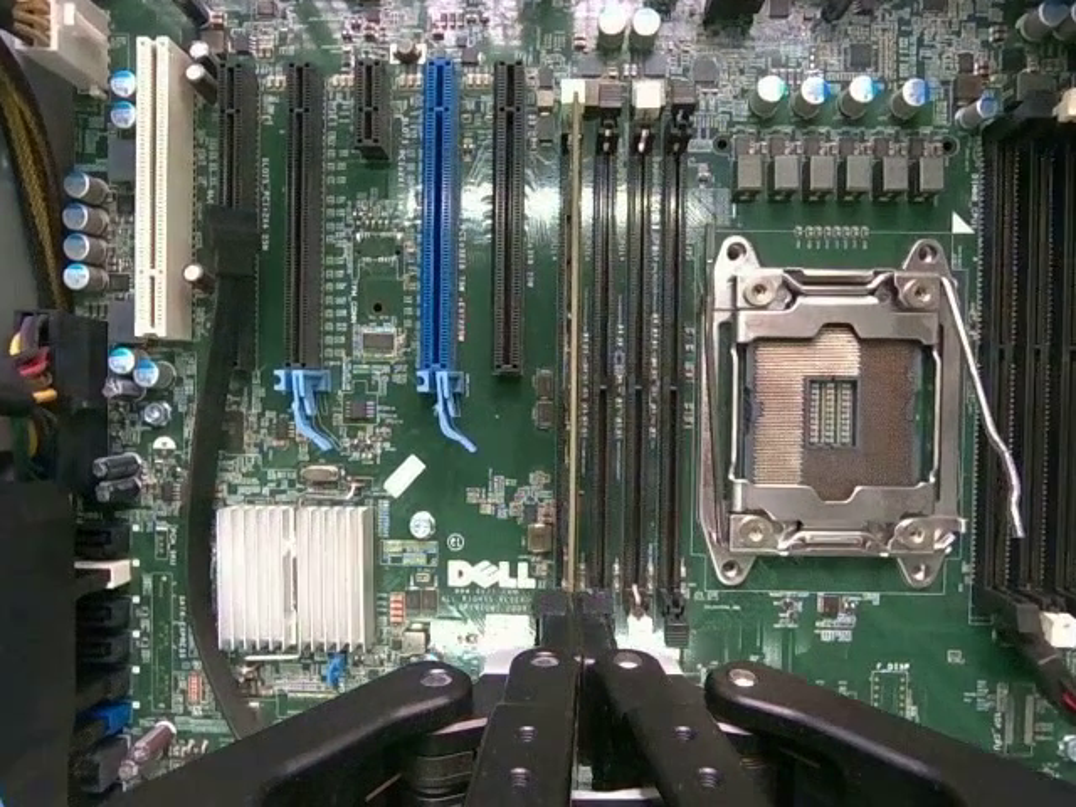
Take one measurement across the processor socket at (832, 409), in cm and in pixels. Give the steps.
Actual size: about 8.3 cm
Edge pixels: (830, 555), (835, 270)
Apparent size = sqrt((835 - 830)^2 + (555 - 270)^2) = 285 px
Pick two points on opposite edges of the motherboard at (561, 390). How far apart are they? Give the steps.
Actual size: about 28.0 cm
Edge pixels: (106, 390), (1063, 390)
Apparent size = 1063 - 106 = 957 px
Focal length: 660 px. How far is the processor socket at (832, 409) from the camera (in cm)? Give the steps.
Distance from the camera = focal length * actual size / apparent size = 660 * 8.3 / 285 = 19.2 cm
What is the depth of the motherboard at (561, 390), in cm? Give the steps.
Distance from the camera = focal length * actual size / apparent size = 660 * 28.0 / 957 = 19.3 cm
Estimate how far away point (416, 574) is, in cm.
20.1
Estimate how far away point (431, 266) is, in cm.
19.1
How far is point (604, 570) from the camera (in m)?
0.195
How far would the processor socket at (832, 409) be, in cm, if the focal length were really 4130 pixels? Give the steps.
Distance from the camera = focal length * actual size / apparent size = 4130 * 8.3 / 285 = 120.3 cm
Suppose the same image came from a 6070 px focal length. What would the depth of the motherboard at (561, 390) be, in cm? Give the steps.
Distance from the camera = focal length * actual size / apparent size = 6070 * 28.0 / 957 = 177.6 cm
